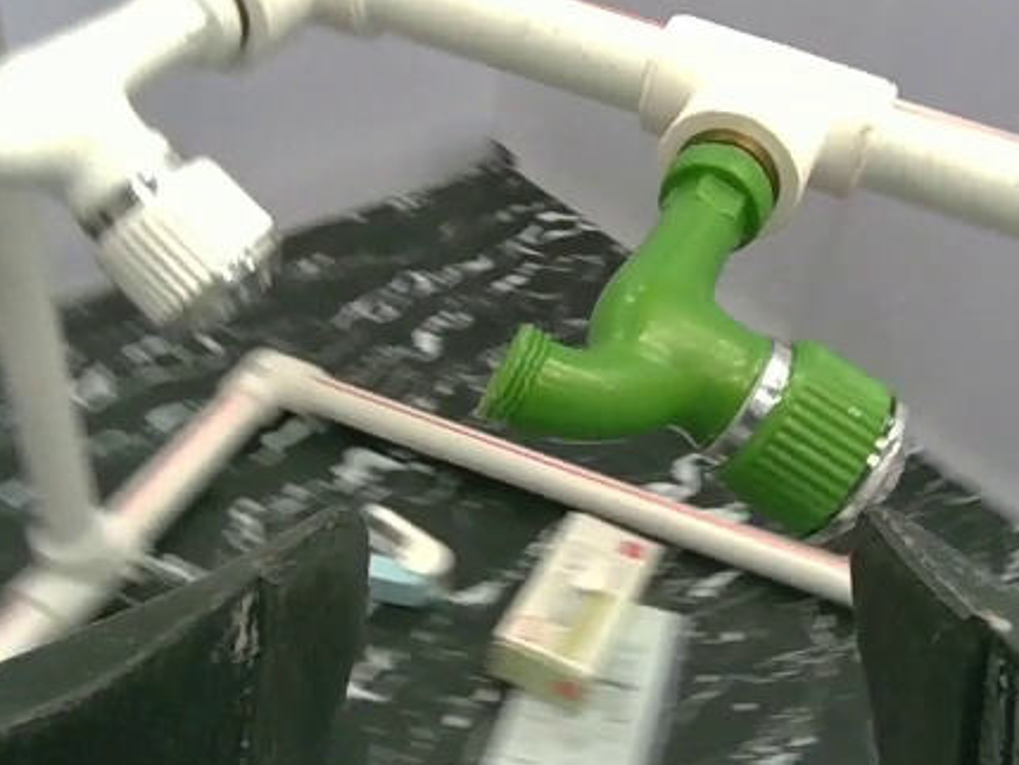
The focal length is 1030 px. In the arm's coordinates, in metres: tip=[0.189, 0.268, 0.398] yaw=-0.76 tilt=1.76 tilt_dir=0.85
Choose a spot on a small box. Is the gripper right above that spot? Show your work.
Small box: pixel (597, 564)
Where the gripper would land: below the picture
Gap right in the picture ≈ 0.032 m
Gap up in the picture ≈ 0.298 m
Picture right, in the arm's axes = (cos(yaw), sin(yaw)) = (cos(-0.76), sin(-0.76)) = (0.725, -0.689)
Picture up, in the arm's axes = (-sin(yaw), cos(yaw)) = (0.689, 0.725)
Move = gap right · picture right + gap up · picture up = 0.032 · (0.725, -0.689) + 0.298 · (0.689, 0.725) = (0.229, 0.194) m
Goal = tip + move = (0.189, 0.268) + (0.229, 0.194) = (0.418, 0.462) m
Distance to move = √(0.229² + 0.194²) = 0.300 m
Lined up (within 0.02 m)? 0.300 ≥ 0.02, so no
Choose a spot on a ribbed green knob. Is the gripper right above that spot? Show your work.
Ribbed green knob: pixel (794, 473)
Where the gripper would land: below the picture
Gap right in the picture ≈ 0.040 m
Gap up in the picture ≈ 0.048 m
Picture right, in the arm's axes = (cos(yaw), sin(yaw)) = (cos(-0.76), sin(-0.76)) = (0.725, -0.689)
Picture up, in the arm's axes = (-sin(yaw), cos(yaw)) = (0.689, 0.725)
Move = gap right · picture right + gap up · picture up = 0.040 · (0.725, -0.689) + 0.048 · (0.689, 0.725) = (0.062, 0.007) m
Goal = tip + move = (0.189, 0.268) + (0.062, 0.007) = (0.251, 0.275) m
Distance to move = √(0.062² + 0.007²) = 0.062 m
Lined up (within 0.02 m)? 0.062 ≥ 0.02, so no
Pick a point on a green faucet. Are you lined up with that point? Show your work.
Green faucet: pixel (773, 402)
Where the gripper would land: below the picture
Gap right in the picture ≈ 0.035 m
Gap up in the picture ≈ 0.056 m
Picture right, in the arm's axes = (cos(yaw), sin(yaw)) = (cos(-0.76), sin(-0.76)) = (0.725, -0.689)
Picture up, in the arm's axes = (-sin(yaw), cos(yaw)) = (0.689, 0.725)
Move = gap right · picture right + gap up · picture up = 0.035 · (0.725, -0.689) + 0.056 · (0.689, 0.725) = (0.064, 0.016) m
Goal = tip + move = (0.189, 0.268) + (0.064, 0.016) = (0.253, 0.284) m
Distance to move = √(0.064² + 0.016²) = 0.066 m
Lined up (within 0.02 m)? 0.066 ≥ 0.02, so no
